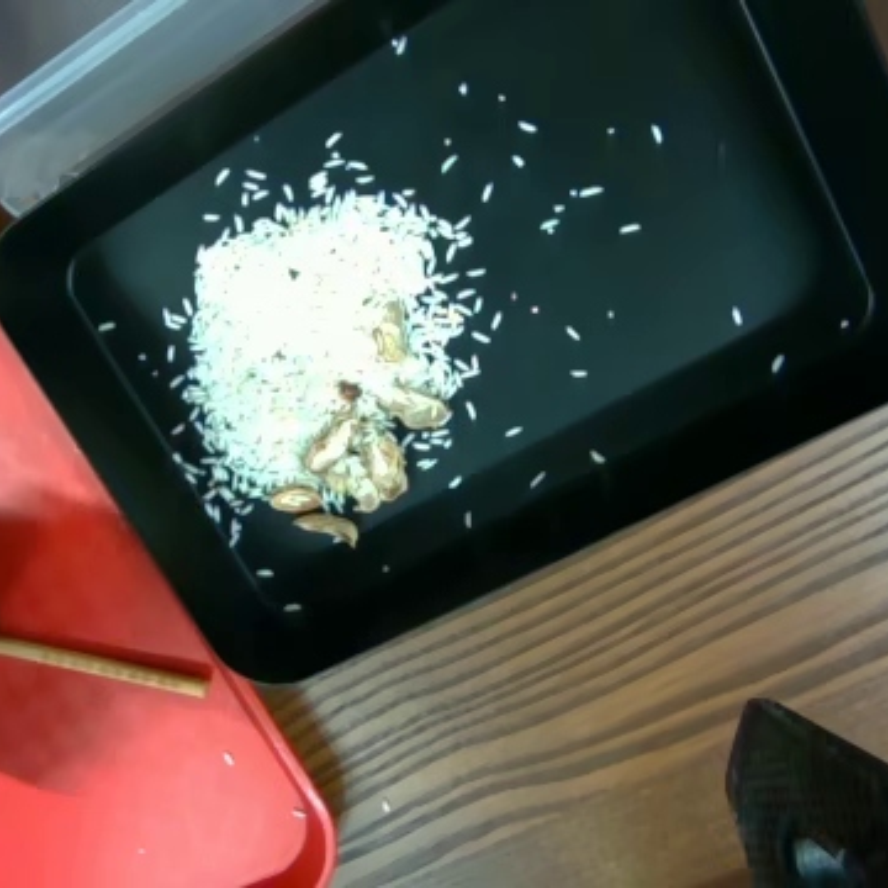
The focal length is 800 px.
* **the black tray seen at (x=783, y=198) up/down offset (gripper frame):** Up 35 mm.
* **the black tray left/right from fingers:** Right 144 mm.
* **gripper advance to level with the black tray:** 204 mm.
